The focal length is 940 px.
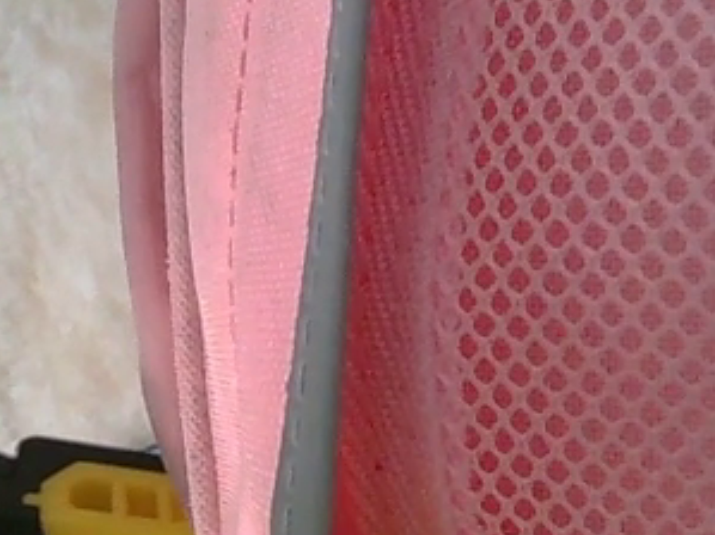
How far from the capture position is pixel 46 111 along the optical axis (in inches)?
16.34

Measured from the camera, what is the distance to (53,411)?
46.3 centimetres

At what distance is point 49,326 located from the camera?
45.1 cm

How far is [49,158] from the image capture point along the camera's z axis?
0.421 m

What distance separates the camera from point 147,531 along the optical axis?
20.6cm

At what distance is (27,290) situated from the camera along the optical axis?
1.518 feet

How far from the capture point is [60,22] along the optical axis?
1.287 feet

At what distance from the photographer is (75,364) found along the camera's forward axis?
436mm

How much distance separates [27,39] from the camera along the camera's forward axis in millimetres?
417
